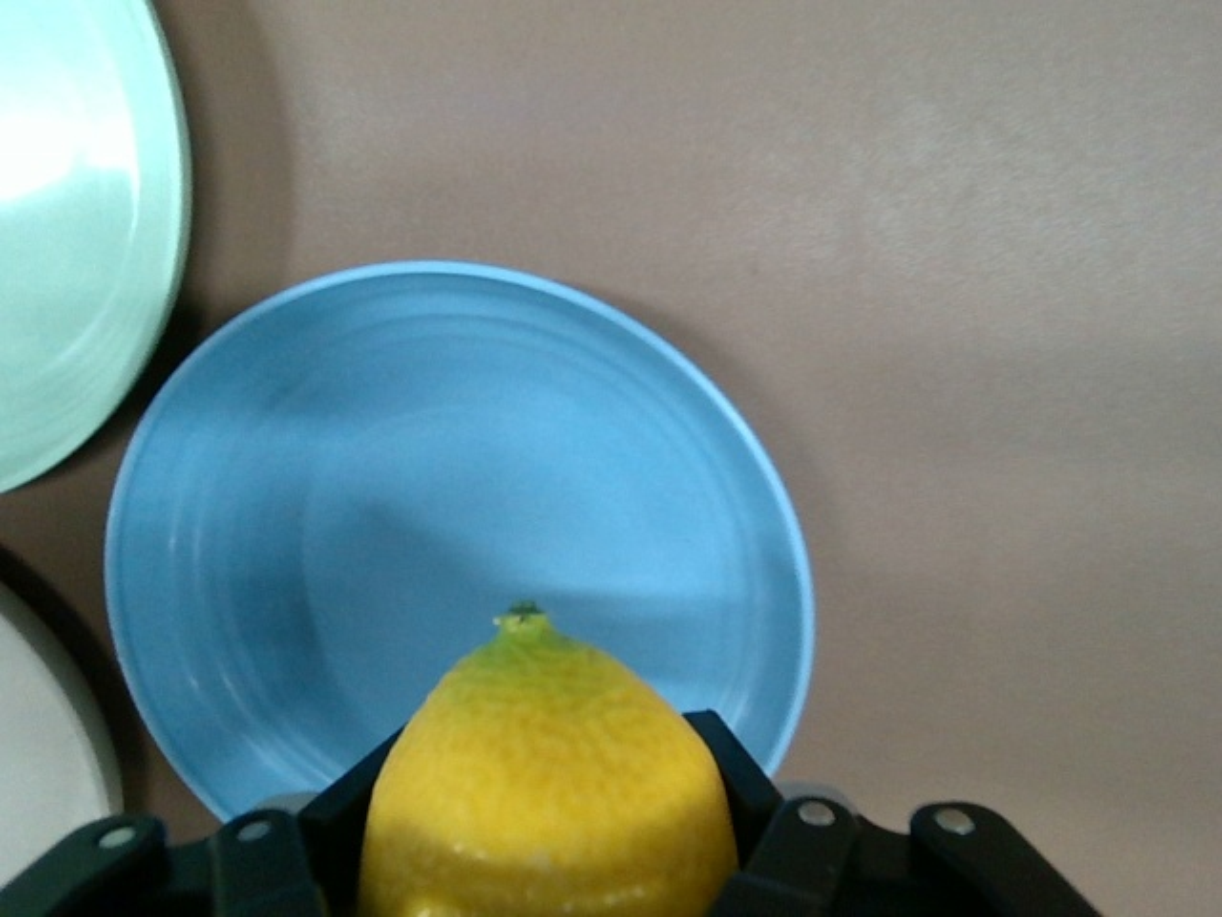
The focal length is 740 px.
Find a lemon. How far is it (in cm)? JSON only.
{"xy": [550, 784], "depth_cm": 10.0}
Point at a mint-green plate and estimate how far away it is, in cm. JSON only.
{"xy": [79, 213], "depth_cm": 19.8}
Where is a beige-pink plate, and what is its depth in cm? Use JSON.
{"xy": [39, 744], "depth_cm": 24.7}
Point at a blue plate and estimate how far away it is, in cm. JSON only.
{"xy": [461, 476], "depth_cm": 21.1}
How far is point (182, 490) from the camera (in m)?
0.21
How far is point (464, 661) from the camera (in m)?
0.12
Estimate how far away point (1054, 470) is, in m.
0.21
